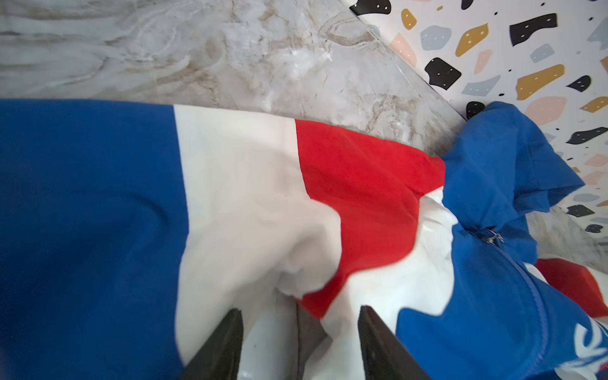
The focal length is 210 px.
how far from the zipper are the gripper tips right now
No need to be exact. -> 25 centimeters
